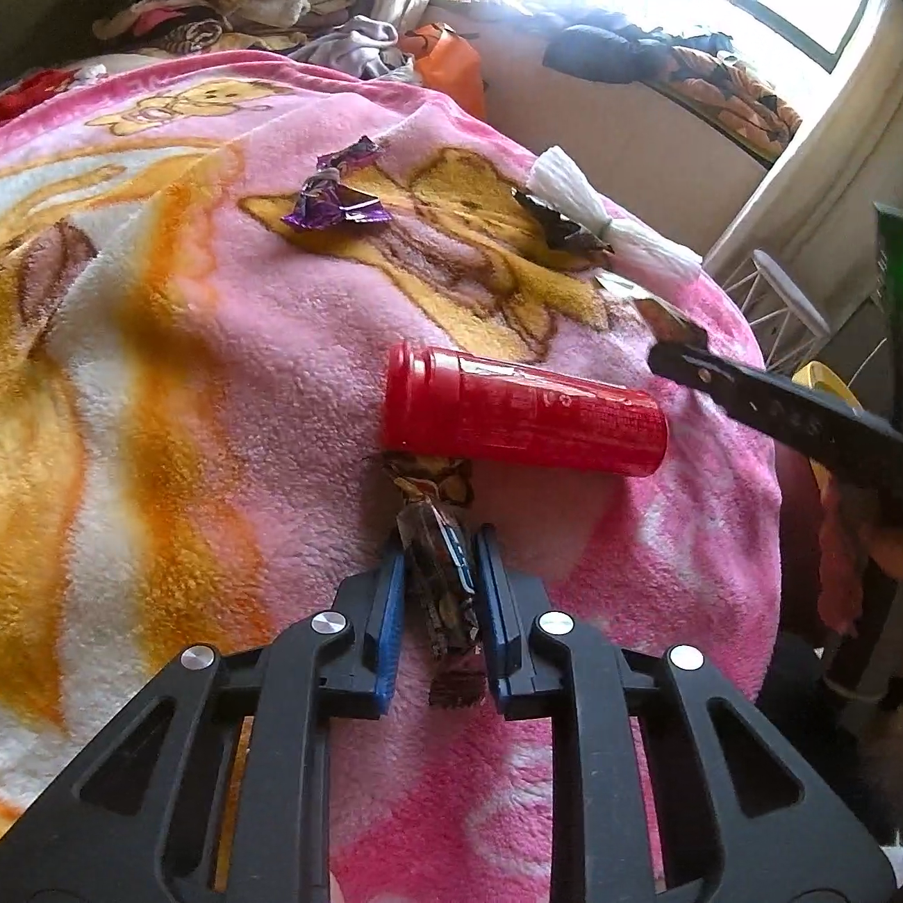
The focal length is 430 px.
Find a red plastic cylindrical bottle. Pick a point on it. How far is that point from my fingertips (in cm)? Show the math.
Where the fingertips would meet: at (434, 554), depth ≈ 13.1 cm
Red plastic cylindrical bottle: at (449, 403), depth ≈ 11.2 cm
Ahead = object depth − fingertip depth = 11.2 − 13.1 = -1.9 cm
Right of the fingertips ≈ 0.4 cm
Down from the fingertips ≈ -4.5 cm
Total distance = √(ahead² + right² + down²) = √((-1.9)² + 0.4² + (-4.5)²) = 4.9 cm
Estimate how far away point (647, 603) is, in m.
0.129
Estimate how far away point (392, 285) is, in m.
0.166
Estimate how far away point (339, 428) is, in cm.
12.7
